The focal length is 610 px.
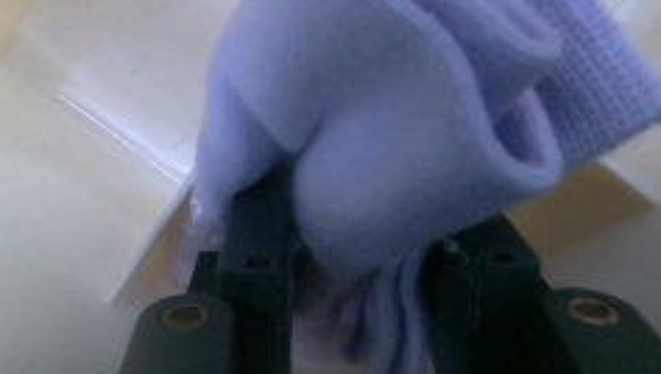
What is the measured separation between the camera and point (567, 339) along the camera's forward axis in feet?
0.21

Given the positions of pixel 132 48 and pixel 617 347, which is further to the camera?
pixel 132 48

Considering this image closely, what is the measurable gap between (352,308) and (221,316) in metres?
0.03

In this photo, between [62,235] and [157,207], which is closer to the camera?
[62,235]

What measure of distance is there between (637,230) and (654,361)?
3.4cm

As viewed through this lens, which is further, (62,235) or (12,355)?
(62,235)

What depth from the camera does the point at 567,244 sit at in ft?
0.29

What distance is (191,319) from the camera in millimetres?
70

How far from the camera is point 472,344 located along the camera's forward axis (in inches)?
3.01

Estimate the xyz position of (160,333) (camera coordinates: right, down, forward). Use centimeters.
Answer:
(-1.9, 1.6, 6.6)

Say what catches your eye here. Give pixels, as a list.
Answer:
- rolled lilac fleece cloth (411, 85)

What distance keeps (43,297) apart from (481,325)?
0.204 feet

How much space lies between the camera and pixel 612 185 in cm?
9.5

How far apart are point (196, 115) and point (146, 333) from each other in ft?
0.26

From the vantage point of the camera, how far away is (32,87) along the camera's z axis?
135mm

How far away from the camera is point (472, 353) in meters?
0.08

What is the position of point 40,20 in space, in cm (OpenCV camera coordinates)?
(-6.6, -3.8, 13.4)

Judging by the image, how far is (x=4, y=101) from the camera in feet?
0.42
